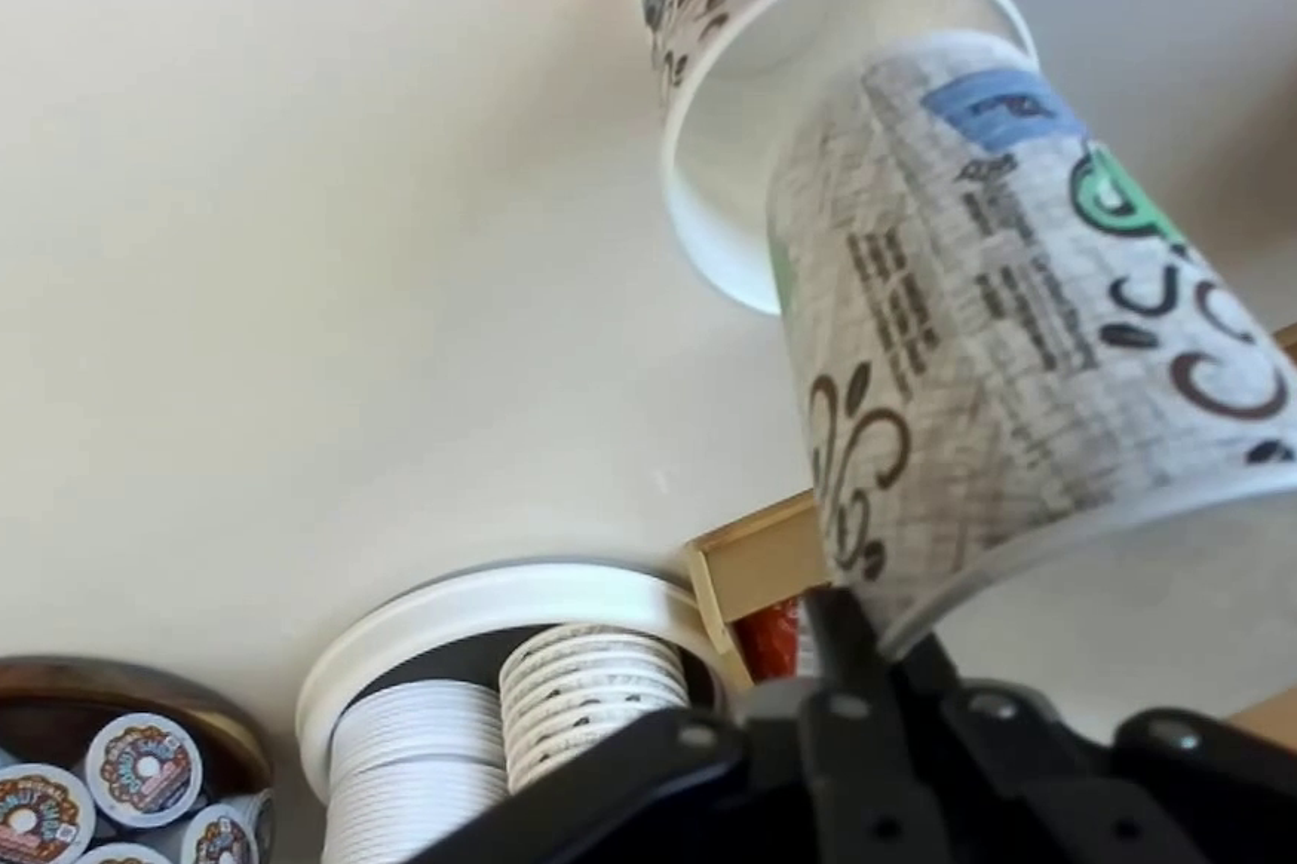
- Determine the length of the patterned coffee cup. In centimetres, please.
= 12.9
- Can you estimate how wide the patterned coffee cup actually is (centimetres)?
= 7.1
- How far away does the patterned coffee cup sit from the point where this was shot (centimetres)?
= 15.3
